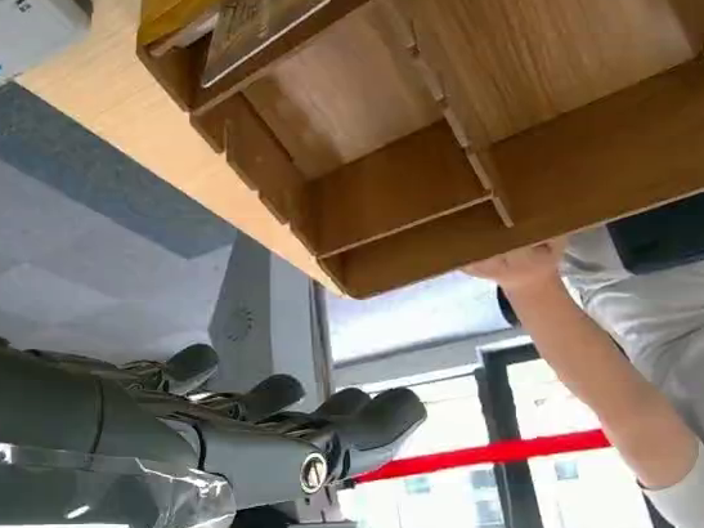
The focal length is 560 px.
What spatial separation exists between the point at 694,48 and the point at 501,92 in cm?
8.0

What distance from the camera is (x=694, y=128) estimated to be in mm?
255

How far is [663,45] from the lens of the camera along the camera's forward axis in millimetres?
262

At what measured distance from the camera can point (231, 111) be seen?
10.83 inches

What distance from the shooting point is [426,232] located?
11.95 inches

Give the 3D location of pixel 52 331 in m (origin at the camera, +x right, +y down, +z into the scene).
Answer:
(-1.573, 0.356, 2.741)

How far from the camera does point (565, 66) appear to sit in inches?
10.59

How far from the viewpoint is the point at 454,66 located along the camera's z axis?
268 millimetres

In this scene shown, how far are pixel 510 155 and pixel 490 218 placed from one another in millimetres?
35

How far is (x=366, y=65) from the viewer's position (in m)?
0.27

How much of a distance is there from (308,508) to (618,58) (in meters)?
1.15

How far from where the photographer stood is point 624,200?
0.26m

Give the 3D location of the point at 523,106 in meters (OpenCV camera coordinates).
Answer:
(0.083, -0.078, 0.285)

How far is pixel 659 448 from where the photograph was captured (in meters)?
0.64

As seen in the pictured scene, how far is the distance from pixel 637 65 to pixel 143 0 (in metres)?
0.23

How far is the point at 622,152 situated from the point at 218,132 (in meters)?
0.18

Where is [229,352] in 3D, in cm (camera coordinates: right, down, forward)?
(-31.0, 22.2, 137.6)

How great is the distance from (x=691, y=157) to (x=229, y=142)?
0.20 m
